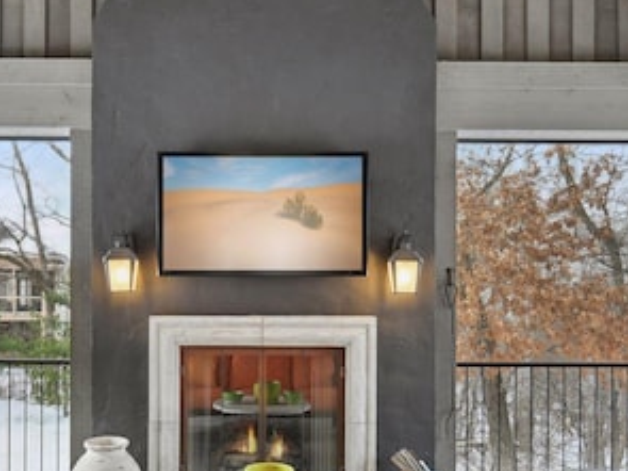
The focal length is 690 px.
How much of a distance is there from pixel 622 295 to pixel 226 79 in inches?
121

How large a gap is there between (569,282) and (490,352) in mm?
726

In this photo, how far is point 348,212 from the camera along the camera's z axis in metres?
4.31

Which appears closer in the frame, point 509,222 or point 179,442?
point 179,442

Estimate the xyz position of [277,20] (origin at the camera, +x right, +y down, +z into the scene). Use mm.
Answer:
(-242, -1330, 4409)

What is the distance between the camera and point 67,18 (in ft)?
14.9

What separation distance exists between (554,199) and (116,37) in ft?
10.3

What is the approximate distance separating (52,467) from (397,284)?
2.72 m

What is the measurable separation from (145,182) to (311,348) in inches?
58.1

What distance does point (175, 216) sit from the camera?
13.8ft

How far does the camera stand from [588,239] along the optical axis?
494 centimetres

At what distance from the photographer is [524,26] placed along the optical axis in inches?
192

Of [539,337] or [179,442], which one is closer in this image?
[179,442]

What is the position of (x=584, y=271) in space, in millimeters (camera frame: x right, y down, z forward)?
(1842, 267, 4922)

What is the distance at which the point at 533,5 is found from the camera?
488 cm

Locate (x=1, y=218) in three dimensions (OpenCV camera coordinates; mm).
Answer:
(-2186, -117, 4613)

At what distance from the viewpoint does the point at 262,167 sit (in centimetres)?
427

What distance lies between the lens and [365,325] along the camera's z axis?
430cm

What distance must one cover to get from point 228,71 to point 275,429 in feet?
7.43

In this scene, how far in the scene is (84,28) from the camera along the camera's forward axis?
4522mm
